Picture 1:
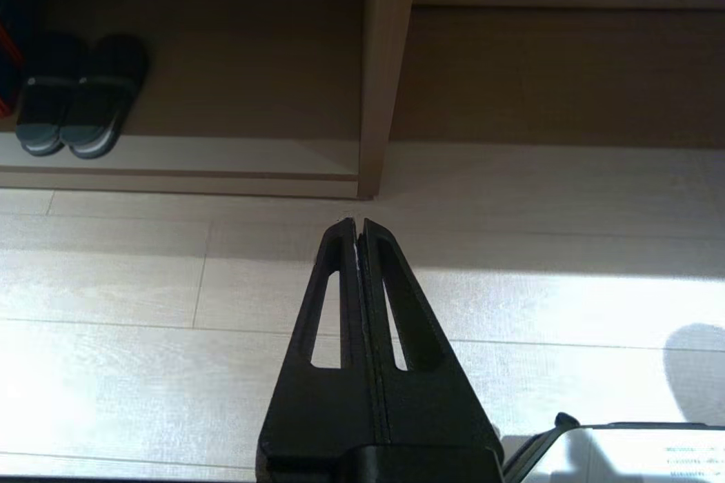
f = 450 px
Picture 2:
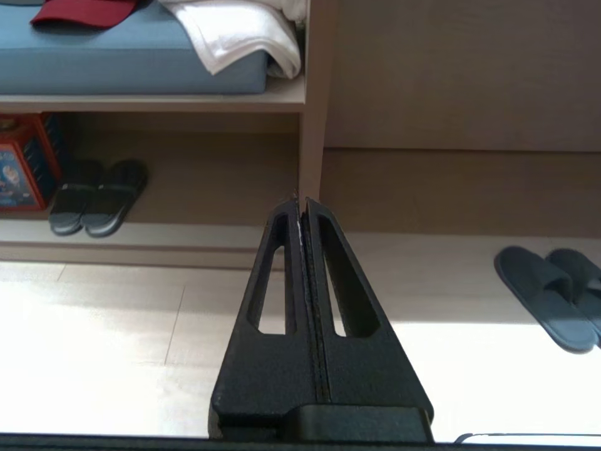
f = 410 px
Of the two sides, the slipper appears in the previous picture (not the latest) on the left.
